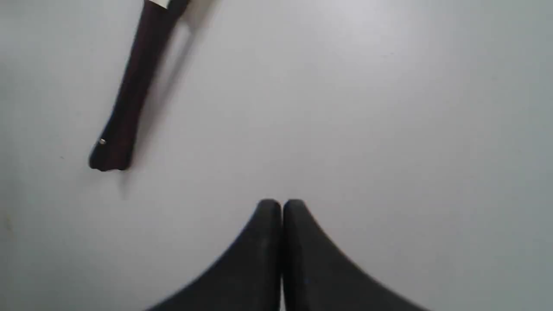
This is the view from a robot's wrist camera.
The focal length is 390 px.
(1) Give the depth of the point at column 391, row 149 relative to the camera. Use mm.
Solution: It's about 205 millimeters away.
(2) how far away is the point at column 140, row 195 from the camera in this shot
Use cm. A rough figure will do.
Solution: I'd say 31 centimeters.
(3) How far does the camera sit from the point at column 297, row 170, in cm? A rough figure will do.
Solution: Roughly 24 centimeters from the viewpoint.
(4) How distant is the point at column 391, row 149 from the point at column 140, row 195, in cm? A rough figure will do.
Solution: About 20 centimeters apart.
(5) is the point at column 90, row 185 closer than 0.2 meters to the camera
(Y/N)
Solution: N
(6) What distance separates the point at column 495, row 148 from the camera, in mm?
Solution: Close to 180 millimeters.
